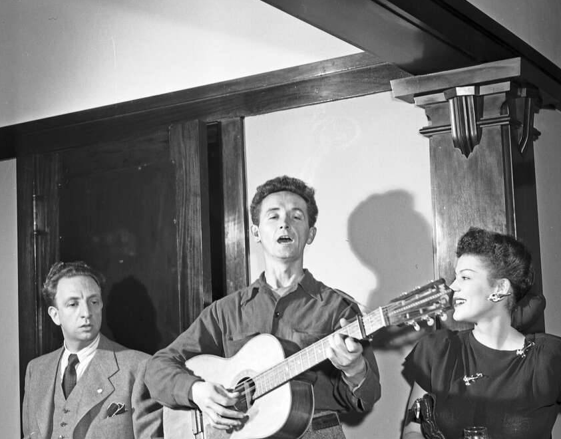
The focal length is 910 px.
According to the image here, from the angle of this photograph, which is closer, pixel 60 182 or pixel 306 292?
pixel 306 292

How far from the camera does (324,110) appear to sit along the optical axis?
2.90 m

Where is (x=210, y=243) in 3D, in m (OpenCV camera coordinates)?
(-0.23, 0.08, 3.01)

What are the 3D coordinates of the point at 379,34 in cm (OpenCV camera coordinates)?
(26, -47, 235)

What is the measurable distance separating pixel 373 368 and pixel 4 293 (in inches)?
56.2

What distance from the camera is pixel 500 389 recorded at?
2.40 m

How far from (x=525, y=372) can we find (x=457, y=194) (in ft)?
1.77

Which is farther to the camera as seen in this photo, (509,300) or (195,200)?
(195,200)

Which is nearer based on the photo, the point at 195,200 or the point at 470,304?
the point at 470,304

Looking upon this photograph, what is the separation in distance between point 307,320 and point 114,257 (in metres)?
0.84

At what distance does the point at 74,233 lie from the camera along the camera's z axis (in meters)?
3.15

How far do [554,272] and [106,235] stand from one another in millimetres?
1487

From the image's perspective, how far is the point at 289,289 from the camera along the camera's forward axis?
2.67 m

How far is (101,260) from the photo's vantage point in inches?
122

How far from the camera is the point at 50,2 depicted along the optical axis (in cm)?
335

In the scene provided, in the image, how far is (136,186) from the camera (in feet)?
10.2

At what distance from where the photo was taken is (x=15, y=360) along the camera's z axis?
3198 millimetres

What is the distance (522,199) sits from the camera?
8.50 feet

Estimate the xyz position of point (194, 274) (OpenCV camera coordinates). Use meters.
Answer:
(-0.28, 0.18, 3.01)

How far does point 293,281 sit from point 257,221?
24cm

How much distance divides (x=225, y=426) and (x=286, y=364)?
0.84ft
